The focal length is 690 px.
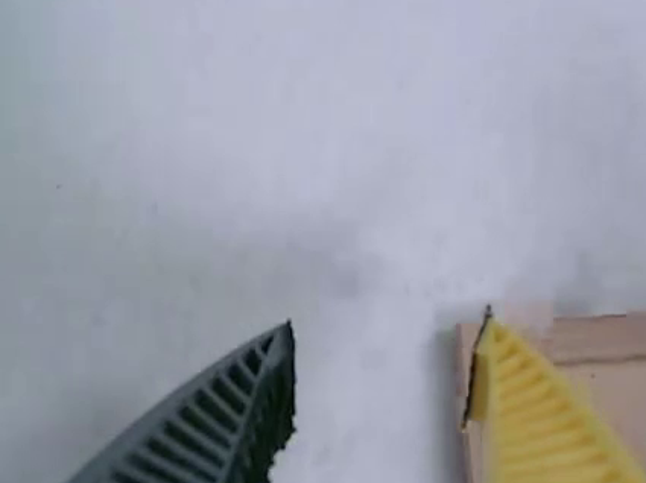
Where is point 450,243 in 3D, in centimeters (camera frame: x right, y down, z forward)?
(2.9, 0.0, 15.7)

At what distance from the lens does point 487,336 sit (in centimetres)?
12.3

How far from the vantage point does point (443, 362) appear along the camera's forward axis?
153mm

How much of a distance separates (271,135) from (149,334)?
2.05 inches

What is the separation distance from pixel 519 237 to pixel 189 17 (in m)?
0.093

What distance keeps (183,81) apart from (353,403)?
0.083m

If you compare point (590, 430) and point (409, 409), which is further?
point (409, 409)

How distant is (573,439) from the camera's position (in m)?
0.099

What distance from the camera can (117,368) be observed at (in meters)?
0.149

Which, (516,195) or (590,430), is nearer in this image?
(590,430)

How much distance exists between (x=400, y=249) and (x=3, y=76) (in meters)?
0.100

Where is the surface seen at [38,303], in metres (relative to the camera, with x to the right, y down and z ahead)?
(-0.062, 0.013, 0.151)

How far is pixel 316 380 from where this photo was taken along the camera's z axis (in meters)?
0.151

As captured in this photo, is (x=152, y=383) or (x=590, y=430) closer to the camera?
(x=590, y=430)

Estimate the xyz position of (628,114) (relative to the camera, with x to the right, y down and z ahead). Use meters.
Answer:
(0.072, -0.030, 0.164)

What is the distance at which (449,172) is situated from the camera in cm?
16.0

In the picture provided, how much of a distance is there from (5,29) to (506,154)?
0.121 metres

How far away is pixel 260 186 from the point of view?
0.515 ft

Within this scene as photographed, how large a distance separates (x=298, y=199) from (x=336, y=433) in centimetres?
5.2

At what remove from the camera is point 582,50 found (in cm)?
16.6

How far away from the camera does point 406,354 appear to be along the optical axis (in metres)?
0.152
